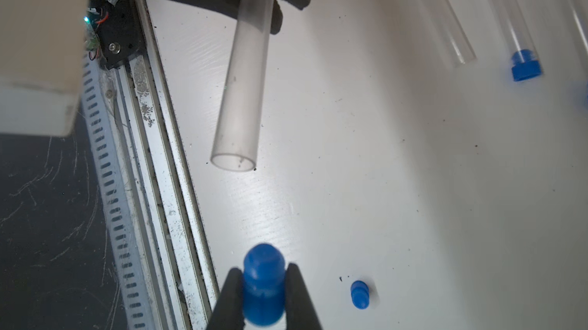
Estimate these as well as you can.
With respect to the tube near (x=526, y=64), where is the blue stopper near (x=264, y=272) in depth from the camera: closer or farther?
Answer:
closer
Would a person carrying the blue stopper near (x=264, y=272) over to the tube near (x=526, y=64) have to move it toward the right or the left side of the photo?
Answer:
right
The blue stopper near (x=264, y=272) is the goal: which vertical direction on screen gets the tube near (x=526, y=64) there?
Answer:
down
